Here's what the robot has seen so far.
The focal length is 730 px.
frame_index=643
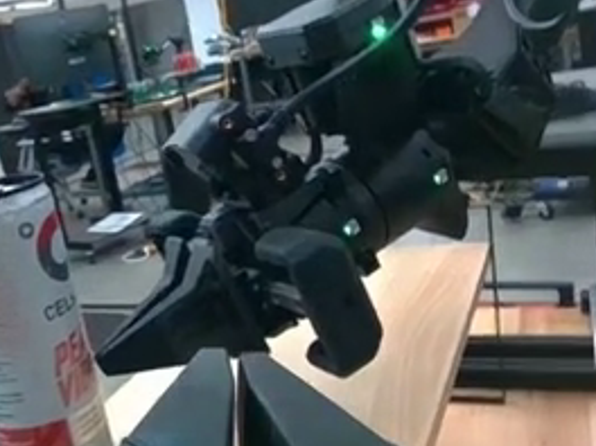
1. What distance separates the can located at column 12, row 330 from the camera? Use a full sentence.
Relative to the camera, the can located at column 12, row 330 sits at a depth of 30.7 cm.
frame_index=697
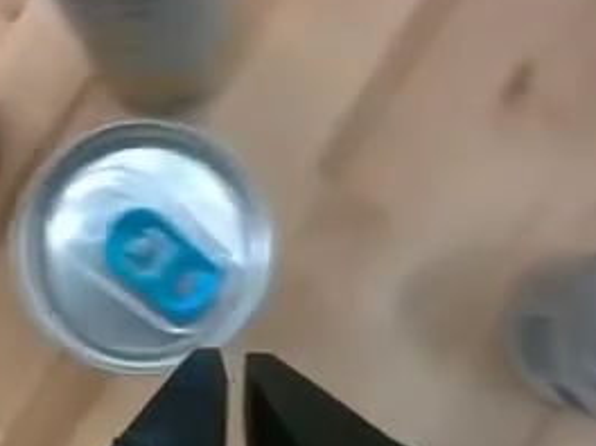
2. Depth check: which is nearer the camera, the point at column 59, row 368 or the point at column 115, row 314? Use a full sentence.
Comparing the point at column 59, row 368 with the point at column 115, row 314, the nearer to the camera is the point at column 115, row 314.
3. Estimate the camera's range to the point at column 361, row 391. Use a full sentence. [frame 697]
Seen from the camera, the point at column 361, row 391 lies at a depth of 27.6 cm.
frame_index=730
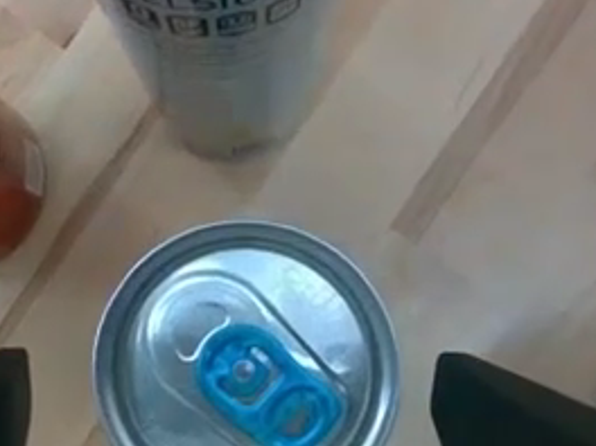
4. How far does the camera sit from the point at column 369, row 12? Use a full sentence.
The distance from the camera to the point at column 369, row 12 comes out to 26.8 cm.
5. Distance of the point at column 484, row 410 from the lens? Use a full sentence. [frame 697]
The z-distance from the camera to the point at column 484, row 410 is 27.9 cm.
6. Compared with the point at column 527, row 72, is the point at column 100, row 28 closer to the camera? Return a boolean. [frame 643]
false
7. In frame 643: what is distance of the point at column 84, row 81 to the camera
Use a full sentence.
The range from the camera to the point at column 84, row 81 is 438.6 cm.
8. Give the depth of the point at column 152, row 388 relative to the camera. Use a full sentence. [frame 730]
Seen from the camera, the point at column 152, row 388 lies at a depth of 12.0 cm.
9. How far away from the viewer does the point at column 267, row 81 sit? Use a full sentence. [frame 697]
Measured from the camera, the point at column 267, row 81 is 28.5 cm away.
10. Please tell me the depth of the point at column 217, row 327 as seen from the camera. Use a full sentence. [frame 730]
From the lens, the point at column 217, row 327 is about 12.2 cm away.
